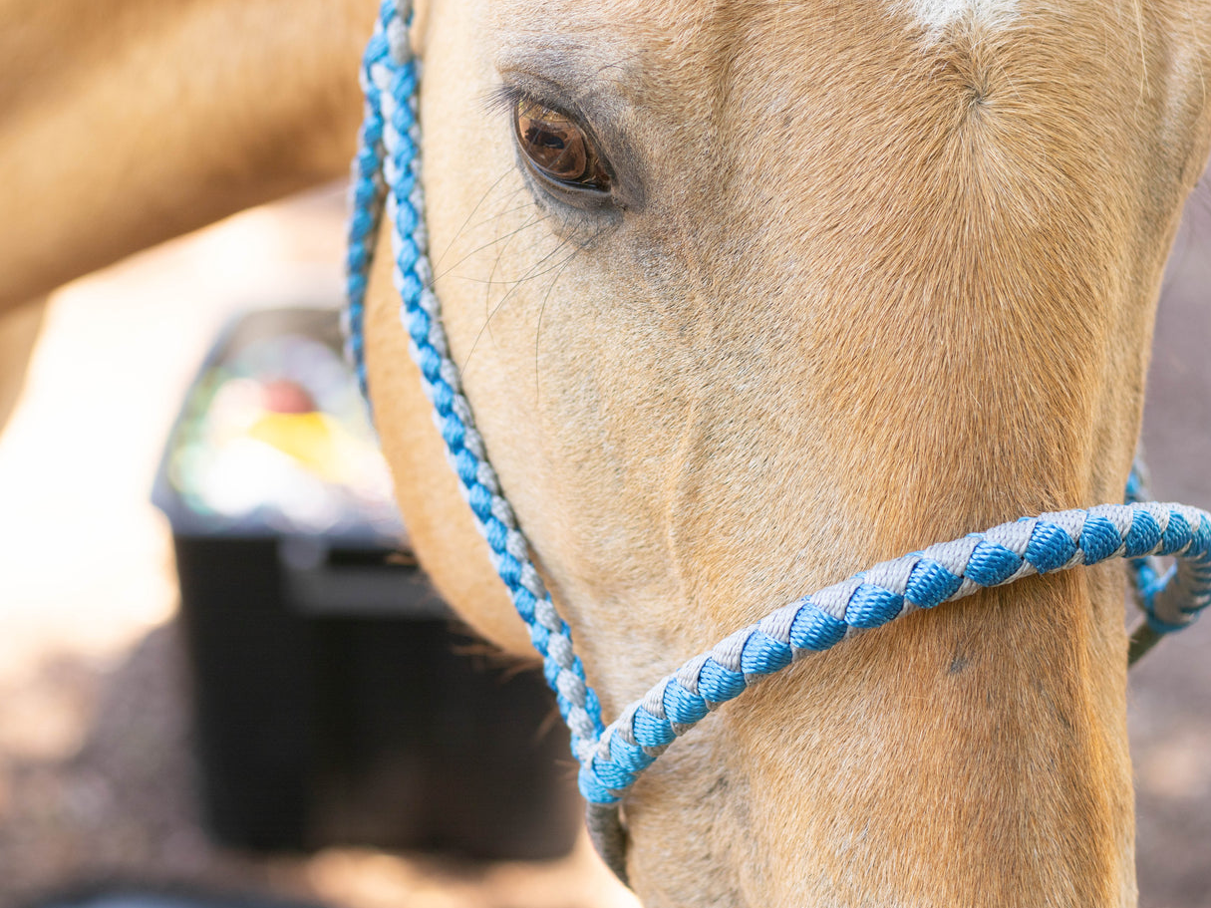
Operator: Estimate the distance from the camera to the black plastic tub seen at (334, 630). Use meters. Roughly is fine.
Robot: 1.5 m
